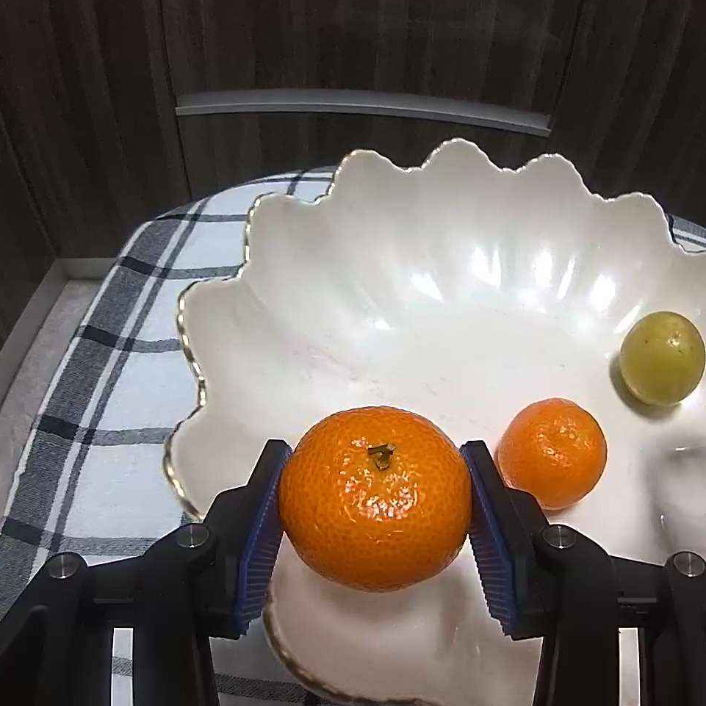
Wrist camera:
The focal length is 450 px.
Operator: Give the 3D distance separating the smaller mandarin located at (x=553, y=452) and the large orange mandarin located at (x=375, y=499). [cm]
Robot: 9.4 centimeters
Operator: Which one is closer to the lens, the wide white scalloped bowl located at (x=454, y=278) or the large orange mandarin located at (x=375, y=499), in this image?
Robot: the large orange mandarin
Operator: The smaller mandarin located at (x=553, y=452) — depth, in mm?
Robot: 152 millimeters
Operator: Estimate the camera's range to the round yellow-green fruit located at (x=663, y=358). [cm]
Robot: 18.1 centimeters
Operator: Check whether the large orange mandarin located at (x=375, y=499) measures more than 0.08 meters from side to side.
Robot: nope
